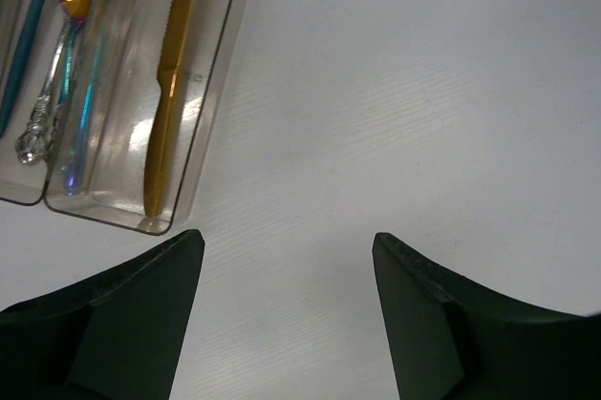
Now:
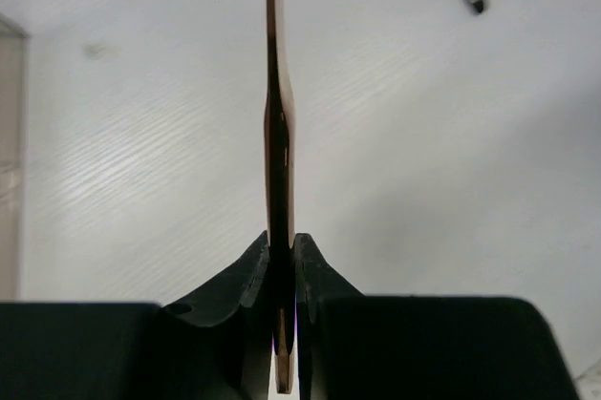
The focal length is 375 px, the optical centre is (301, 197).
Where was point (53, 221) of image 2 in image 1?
[243, 121]
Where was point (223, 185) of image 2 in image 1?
[394, 122]
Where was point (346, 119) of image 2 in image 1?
[508, 88]
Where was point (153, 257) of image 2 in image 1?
[321, 172]
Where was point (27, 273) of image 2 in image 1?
[210, 162]
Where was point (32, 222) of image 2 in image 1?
[224, 117]
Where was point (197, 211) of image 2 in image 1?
[367, 140]
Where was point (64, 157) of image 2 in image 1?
[265, 66]
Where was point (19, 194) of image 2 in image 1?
[220, 90]
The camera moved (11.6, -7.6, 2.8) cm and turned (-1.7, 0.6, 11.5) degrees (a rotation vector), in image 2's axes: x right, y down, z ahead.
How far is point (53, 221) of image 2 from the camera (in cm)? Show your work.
In image 1: (243, 121)
Lens distortion: small
Corrected for the turn = (243, 121) rotated by (1.7, -0.6, -11.5) degrees = (223, 123)
Disparity in x = 223 - 53 = 170 px
Pixels from centre = 223 - 301 = -78 px
Depth = (focal length · move right - pixels from centre · move ahead) / disparity = (375 · 11.6 - (-78) · 2.8) / 170 = (4350 - (-218.4)) / 170 = 4568.4 / 170 = 26.9 cm
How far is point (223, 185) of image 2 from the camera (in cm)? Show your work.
In image 1: (394, 122)
Lens distortion: small
Corrected for the turn = (394, 122) rotated by (1.7, -0.6, -11.5) degrees = (373, 94)
Disparity in x = 373 - 223 = 150 px
Pixels from centre = 373 - 301 = 72 px
Depth = (focal length · move right - pixels from centre · move ahead) / disparity = (375 · 11.6 - 72 · 2.8) / 150 = (4350 - 201.6) / 150 = 4148.4 / 150 = 27.7 cm
